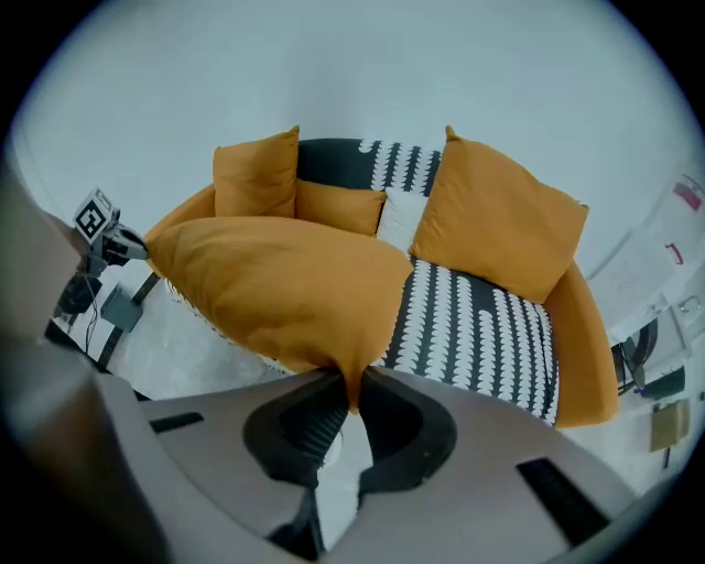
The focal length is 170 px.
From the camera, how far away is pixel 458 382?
0.956 ft

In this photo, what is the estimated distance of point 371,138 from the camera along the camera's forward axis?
1.562 feet

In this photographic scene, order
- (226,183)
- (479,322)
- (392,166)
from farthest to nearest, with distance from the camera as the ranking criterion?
(226,183) → (392,166) → (479,322)

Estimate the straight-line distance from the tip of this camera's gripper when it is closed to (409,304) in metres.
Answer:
0.33

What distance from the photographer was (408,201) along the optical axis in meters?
0.48

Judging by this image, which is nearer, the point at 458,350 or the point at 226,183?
the point at 458,350

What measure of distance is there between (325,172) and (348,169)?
88 mm

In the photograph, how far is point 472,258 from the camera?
403mm

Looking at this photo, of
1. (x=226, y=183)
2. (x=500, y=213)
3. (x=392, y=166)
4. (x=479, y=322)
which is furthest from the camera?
(x=226, y=183)

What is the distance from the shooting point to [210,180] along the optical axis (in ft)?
2.32

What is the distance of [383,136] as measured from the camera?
459 millimetres

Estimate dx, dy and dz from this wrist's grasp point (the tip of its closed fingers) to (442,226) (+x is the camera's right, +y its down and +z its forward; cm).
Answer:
(24.6, -20.4, 29.6)

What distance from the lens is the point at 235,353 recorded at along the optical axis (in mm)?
682

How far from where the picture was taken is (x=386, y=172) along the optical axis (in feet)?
1.61

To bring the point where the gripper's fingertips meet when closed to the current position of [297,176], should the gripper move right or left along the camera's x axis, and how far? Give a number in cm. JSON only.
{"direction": "left", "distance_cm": 20.9}

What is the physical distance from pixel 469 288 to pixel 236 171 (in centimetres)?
91.4

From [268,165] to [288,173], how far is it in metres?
0.07

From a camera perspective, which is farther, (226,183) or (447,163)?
(226,183)

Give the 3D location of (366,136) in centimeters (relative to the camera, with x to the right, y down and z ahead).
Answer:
(4.7, -52.1, 47.6)

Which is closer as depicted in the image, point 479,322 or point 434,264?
point 479,322

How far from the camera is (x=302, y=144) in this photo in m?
0.53

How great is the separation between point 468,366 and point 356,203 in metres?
0.56

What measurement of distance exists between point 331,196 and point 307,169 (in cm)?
16.5

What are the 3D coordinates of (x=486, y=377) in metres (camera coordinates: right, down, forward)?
(0.305, 0.217, 0.288)

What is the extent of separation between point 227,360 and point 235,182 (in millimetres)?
803

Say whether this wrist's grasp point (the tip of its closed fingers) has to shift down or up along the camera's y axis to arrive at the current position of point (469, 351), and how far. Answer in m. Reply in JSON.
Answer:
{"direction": "down", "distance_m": 0.110}

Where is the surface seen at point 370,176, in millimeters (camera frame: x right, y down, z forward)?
(60, -364, 512)
